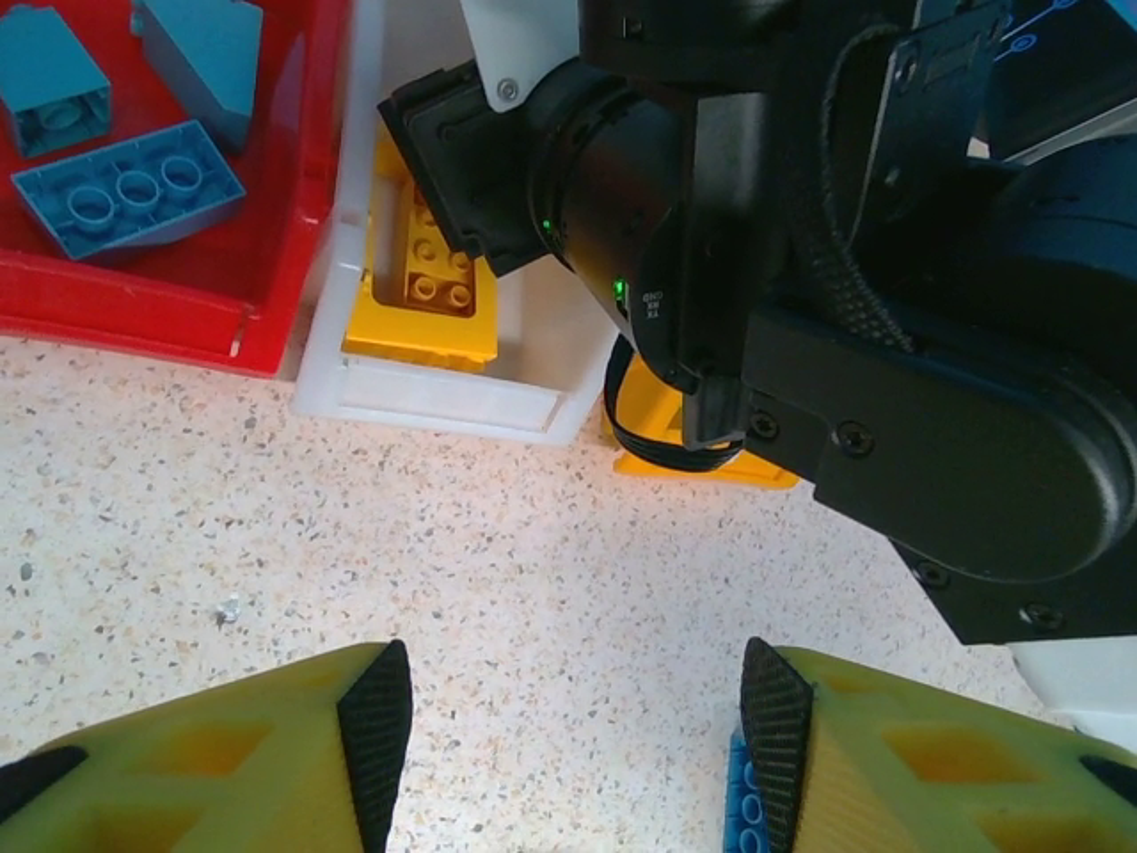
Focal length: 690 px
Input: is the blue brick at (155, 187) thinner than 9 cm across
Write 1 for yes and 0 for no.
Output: 1
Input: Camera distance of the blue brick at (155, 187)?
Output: roughly 24.0 cm
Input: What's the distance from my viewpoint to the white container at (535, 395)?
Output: roughly 29.1 cm
